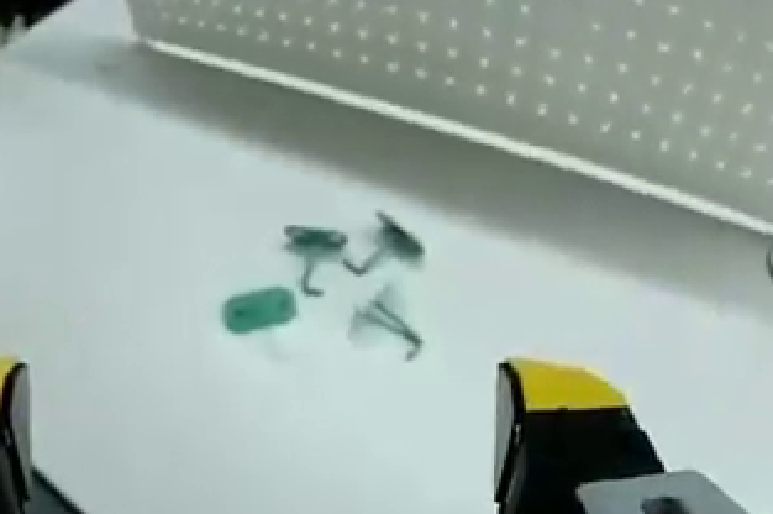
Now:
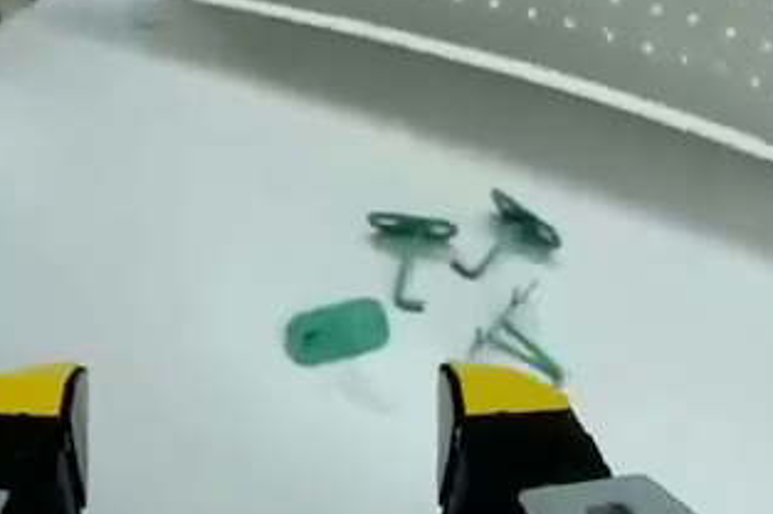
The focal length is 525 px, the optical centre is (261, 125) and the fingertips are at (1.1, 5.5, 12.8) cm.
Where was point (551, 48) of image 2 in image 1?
[462, 107]
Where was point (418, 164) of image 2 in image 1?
[323, 190]
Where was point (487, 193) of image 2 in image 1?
[372, 214]
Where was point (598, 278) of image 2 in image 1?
[455, 275]
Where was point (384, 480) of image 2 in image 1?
[289, 423]
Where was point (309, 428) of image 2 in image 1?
[235, 382]
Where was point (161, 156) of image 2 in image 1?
[127, 183]
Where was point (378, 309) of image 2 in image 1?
[289, 295]
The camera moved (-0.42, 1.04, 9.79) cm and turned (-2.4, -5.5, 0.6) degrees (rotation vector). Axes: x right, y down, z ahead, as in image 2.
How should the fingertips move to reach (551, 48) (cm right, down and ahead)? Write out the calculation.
Match in image 1: (462, 107)
Lens distortion: too large to triangulate
Estimated depth ≈ 29.3 cm
Right of the camera ≈ 18.4 cm
Down from the camera ≈ -4.9 cm
From the fingertips = (right, down, depth) − fingertips = (18.4, -4.9, 29.3) − (1.1, 5.5, 12.8) = (17.3, -10.4, 16.5) cm
Is that point where the fingertips would close? no
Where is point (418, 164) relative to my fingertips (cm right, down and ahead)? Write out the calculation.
Match in image 1: (323, 190)
Lens distortion: too large to triangulate
Estimated depth ≈ 28.3 cm
Right of the camera ≈ 8.8 cm
Down from the camera ≈ 2.2 cm
From the fingertips = (right, down, depth) − fingertips = (8.8, 2.2, 28.3) − (1.1, 5.5, 12.8) = (7.7, -3.3, 15.5) cm
Is that point where the fingertips would close? no
